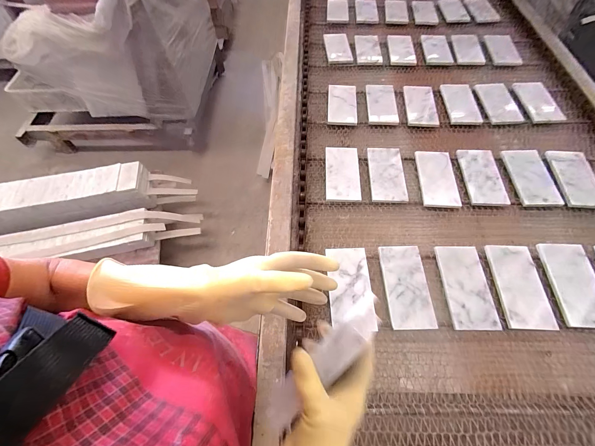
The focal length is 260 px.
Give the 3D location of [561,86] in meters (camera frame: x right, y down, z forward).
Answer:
(0.821, -0.424, 0.813)

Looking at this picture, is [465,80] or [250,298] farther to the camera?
[465,80]

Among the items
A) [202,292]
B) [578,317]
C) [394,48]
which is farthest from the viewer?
[394,48]

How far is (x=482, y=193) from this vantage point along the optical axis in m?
0.601

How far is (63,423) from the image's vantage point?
0.164 metres

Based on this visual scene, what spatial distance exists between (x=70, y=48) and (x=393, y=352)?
1952mm

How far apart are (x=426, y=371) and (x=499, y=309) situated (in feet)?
0.617

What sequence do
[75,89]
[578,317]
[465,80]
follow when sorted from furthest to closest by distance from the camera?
1. [75,89]
2. [465,80]
3. [578,317]

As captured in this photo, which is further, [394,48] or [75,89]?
[75,89]

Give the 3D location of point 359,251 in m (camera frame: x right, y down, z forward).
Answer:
(0.126, 0.058, 0.527)

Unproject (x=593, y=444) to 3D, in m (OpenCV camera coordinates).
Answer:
(0.456, 0.341, 0.403)

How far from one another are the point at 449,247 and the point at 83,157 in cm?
260.1

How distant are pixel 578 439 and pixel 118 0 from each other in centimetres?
183.6

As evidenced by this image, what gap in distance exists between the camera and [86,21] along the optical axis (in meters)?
1.234

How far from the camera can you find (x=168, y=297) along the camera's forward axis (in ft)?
0.916

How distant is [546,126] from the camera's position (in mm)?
724

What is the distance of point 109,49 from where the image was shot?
1.271 metres

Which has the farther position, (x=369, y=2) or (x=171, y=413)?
(x=369, y=2)

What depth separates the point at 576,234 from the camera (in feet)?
1.855

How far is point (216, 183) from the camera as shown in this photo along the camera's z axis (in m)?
2.003

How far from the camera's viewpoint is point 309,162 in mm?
674

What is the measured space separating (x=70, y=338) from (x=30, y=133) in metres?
2.370

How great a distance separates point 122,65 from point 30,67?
2.510ft
